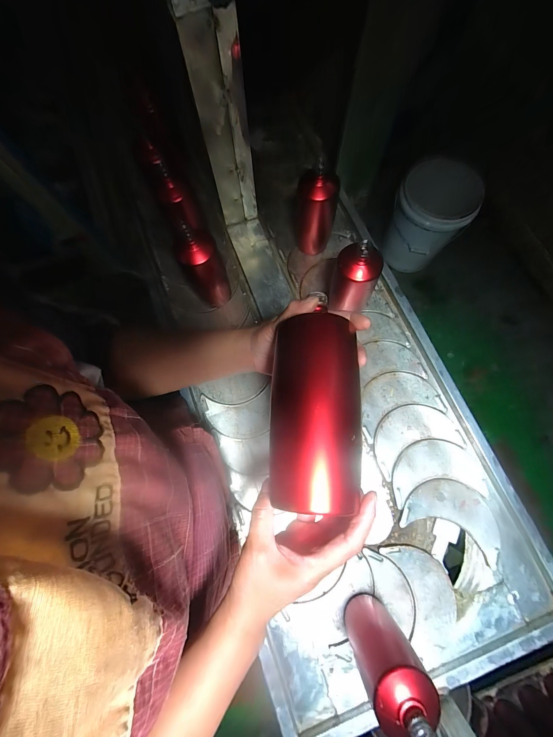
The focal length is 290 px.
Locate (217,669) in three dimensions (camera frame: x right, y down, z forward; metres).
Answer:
(-0.047, 0.237, 0.225)

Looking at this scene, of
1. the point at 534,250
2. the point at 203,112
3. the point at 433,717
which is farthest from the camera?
the point at 534,250

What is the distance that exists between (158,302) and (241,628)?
606 millimetres

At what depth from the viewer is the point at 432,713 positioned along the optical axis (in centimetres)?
33.4

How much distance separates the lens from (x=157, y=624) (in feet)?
0.604

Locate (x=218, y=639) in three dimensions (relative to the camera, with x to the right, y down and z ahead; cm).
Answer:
(-4.7, 22.1, 23.3)

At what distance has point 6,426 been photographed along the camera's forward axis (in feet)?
0.516

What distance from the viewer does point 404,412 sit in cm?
59.3

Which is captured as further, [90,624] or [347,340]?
[347,340]

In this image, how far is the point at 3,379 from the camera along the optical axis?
159 mm

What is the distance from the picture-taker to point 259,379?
0.619 meters

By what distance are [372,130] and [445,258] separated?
2.239 ft

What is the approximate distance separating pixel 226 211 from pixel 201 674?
0.760 metres

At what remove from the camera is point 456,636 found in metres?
0.494

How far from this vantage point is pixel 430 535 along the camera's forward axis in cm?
54.6

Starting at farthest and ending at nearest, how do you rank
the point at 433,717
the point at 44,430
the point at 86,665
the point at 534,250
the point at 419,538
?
1. the point at 534,250
2. the point at 419,538
3. the point at 433,717
4. the point at 44,430
5. the point at 86,665

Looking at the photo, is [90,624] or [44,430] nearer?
[90,624]

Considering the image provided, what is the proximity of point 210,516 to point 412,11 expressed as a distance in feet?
3.167

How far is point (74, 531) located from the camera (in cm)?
17.9

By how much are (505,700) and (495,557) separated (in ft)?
2.970

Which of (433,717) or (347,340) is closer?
(347,340)

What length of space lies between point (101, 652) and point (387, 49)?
0.992 metres

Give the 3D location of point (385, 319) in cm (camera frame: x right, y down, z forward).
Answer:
(24.3, -10.9, 63.9)
